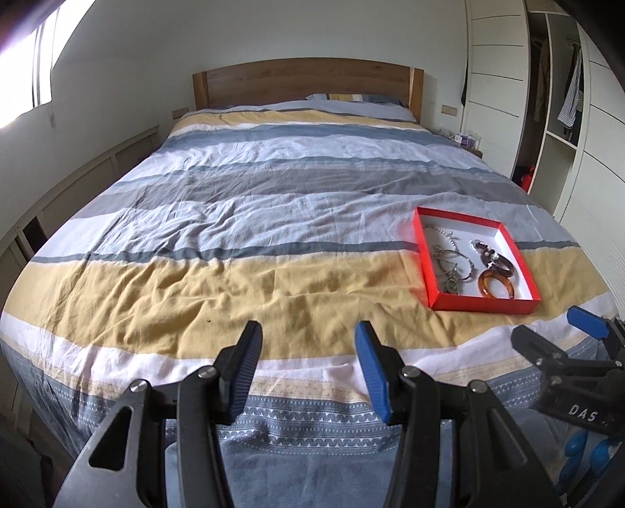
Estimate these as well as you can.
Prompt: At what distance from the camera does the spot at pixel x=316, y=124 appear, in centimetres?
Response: Its depth is about 115.6 cm.

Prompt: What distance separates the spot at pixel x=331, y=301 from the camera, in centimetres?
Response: Depth: 28.1 cm.

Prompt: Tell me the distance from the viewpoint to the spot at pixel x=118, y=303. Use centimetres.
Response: Roughly 28.1 cm from the viewpoint.

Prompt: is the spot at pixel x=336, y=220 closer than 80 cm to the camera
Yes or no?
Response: yes

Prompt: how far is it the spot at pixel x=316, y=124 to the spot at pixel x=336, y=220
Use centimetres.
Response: About 99.5 cm, straight-line.

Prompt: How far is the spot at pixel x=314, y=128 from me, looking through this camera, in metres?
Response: That's 1.067 m.

